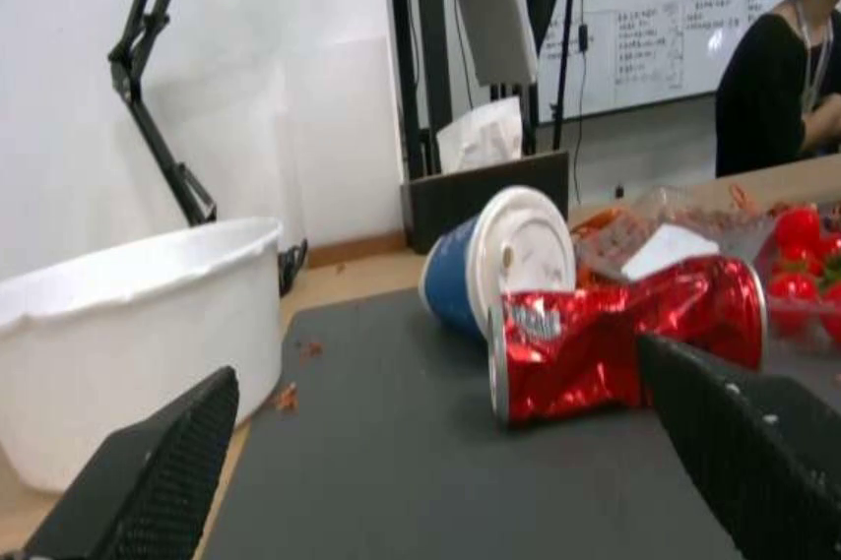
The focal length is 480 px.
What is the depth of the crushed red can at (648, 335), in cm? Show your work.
True size ≈ 13.6 cm
Edges: (490, 366), (766, 313)
Size in the image = √((766 − 490)² + (366 − 313)²) = 281 px
Depth = focal length × true size ÷ size in the image = 480 × 13.6 ÷ 281 = 23.2 cm
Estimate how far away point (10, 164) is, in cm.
72.6
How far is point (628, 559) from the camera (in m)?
0.188
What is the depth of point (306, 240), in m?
0.732
